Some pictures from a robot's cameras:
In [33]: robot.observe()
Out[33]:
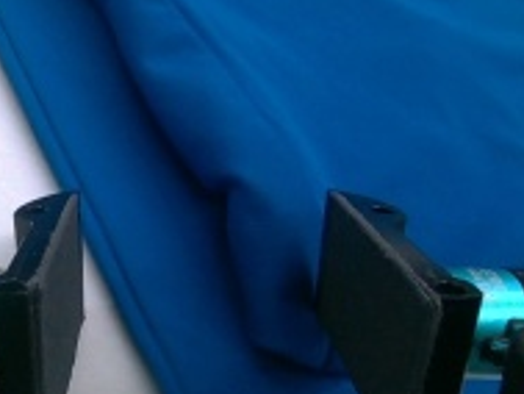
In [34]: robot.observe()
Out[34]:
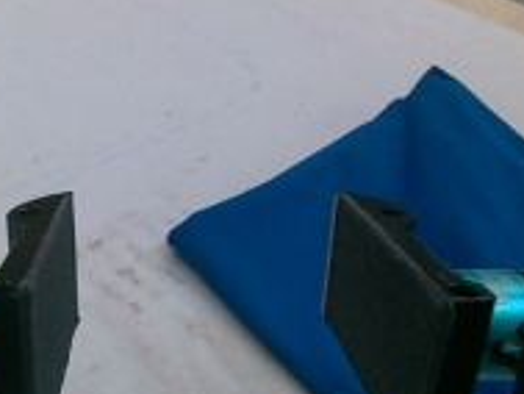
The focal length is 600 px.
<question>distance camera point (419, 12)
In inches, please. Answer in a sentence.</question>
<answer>That's 18.5 inches.</answer>
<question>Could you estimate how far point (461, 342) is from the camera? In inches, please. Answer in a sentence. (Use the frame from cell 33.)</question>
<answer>I'd estimate 3.1 inches.</answer>
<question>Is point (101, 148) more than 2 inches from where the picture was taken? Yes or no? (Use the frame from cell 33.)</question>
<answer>Yes.</answer>
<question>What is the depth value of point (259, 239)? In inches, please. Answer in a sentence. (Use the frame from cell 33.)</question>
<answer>It's roughly 4.7 inches from the lens.</answer>
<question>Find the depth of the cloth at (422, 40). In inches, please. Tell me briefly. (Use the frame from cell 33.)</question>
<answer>Around 7.6 inches.</answer>
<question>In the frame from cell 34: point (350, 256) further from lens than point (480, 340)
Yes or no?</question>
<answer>Yes.</answer>
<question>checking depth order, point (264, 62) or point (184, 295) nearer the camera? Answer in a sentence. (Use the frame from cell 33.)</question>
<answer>Point (184, 295) is closer to the camera.</answer>
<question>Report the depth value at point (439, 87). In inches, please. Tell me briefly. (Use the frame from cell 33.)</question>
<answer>Around 7.3 inches.</answer>
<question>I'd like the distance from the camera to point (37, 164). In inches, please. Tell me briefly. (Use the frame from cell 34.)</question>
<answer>Roughly 10.7 inches from the viewpoint.</answer>
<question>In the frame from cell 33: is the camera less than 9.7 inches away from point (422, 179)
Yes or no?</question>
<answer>Yes.</answer>
